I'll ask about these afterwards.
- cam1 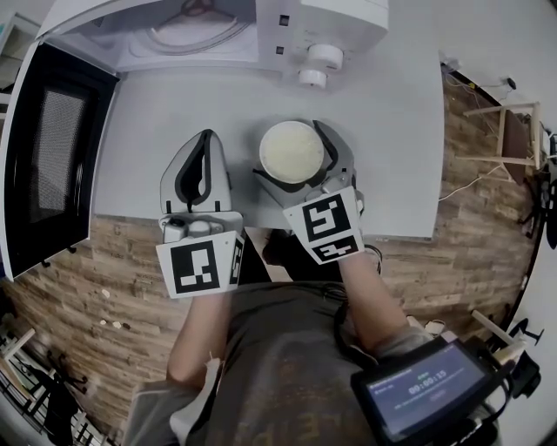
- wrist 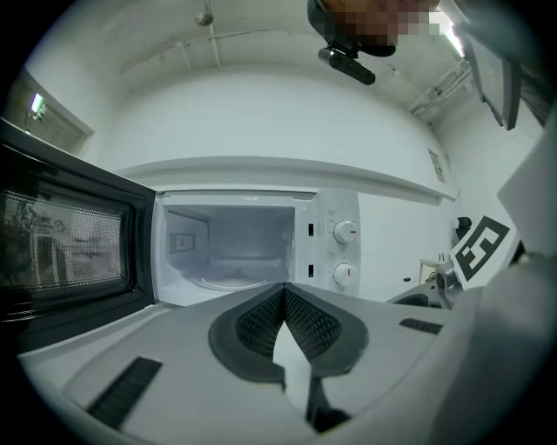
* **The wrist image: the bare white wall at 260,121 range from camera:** 897 mm.
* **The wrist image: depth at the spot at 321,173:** 1046 mm.
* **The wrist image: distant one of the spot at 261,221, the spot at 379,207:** The spot at 379,207.
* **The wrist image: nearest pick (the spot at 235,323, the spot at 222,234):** The spot at 235,323.
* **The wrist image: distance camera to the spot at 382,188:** 1114 mm.
